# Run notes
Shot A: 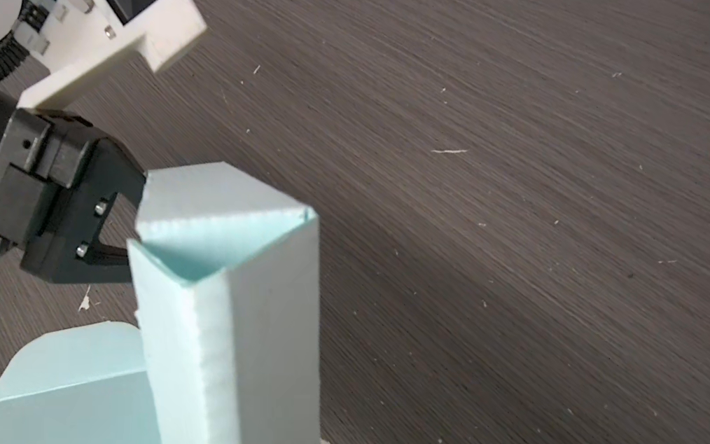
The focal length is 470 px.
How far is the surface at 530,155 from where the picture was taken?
36.3 cm
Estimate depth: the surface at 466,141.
37.5 cm
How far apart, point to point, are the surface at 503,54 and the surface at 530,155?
9.6 cm
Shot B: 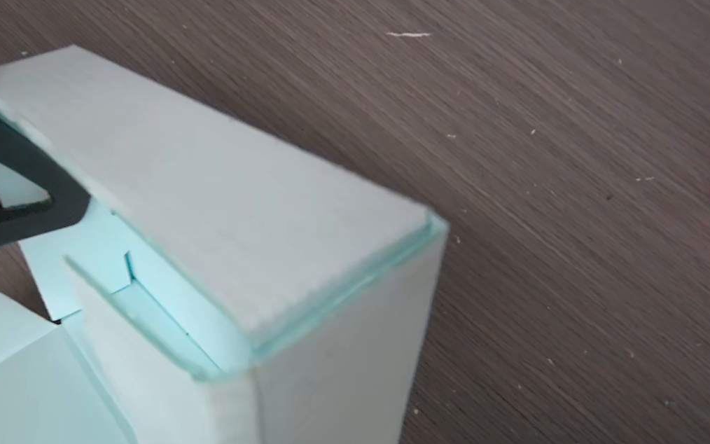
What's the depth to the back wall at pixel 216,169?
10.1 cm
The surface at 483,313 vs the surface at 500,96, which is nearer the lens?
The surface at 483,313
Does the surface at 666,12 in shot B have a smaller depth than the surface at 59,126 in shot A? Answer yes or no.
No
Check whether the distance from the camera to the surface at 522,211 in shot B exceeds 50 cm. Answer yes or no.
No
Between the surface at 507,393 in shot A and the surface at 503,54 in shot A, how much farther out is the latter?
13.8 cm
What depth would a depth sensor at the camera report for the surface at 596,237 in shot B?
26.6 cm
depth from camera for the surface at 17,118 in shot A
15.8 cm
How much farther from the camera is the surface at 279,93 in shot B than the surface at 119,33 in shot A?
7.6 cm
